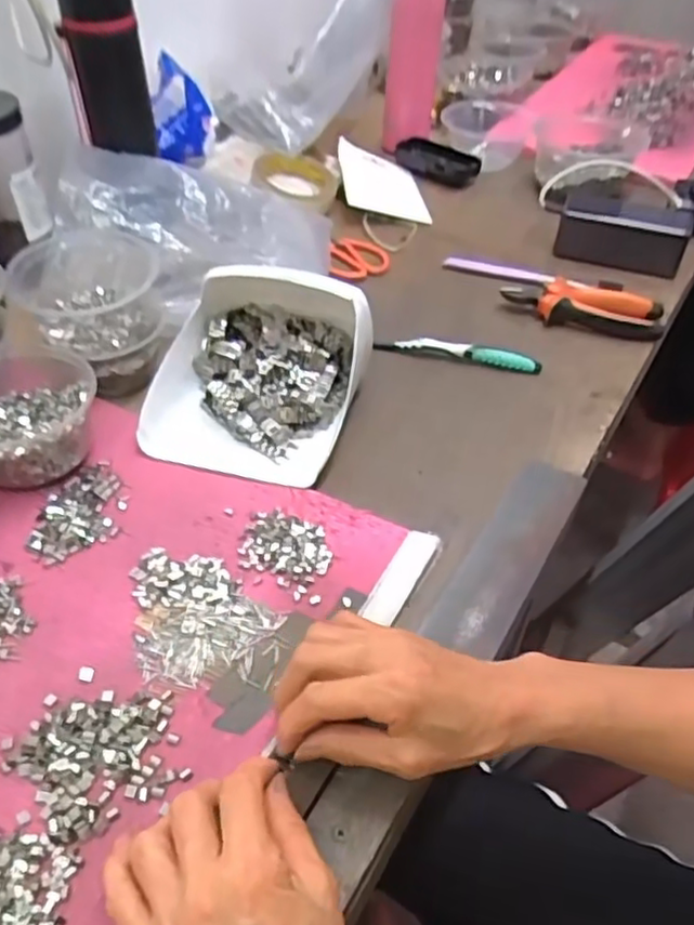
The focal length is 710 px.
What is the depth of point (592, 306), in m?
0.675
